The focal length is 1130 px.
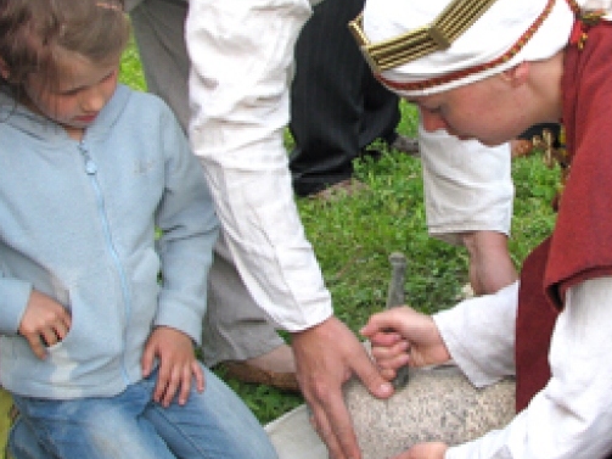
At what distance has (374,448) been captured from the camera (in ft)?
7.88

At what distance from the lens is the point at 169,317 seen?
2791 millimetres

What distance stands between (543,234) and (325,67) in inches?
43.2

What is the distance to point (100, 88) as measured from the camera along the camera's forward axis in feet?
8.51

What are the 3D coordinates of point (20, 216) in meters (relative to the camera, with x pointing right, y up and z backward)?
(-0.63, 0.03, -2.60)

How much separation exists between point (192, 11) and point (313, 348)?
75 cm

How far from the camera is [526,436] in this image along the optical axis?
1.93 m

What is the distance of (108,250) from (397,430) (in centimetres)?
80

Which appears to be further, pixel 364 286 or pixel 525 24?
pixel 364 286

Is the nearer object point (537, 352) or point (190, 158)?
point (537, 352)

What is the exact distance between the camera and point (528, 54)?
6.10 feet

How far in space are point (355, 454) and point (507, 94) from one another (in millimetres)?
906

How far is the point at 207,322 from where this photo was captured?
3.27m

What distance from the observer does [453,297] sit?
11.7ft

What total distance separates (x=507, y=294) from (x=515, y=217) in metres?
1.75

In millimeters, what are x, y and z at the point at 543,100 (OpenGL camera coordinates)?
(414, 225, -1943)

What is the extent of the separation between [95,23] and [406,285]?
153 centimetres

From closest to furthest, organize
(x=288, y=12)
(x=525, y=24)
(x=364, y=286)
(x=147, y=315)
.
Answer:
(x=525, y=24)
(x=288, y=12)
(x=147, y=315)
(x=364, y=286)

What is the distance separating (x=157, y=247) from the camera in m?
3.03

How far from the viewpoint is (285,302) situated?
7.90 feet

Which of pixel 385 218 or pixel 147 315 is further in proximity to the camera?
pixel 385 218

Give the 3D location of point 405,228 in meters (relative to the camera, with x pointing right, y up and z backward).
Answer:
(0.36, 0.00, -4.03)

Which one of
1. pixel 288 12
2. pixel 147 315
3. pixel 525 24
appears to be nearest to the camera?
pixel 525 24
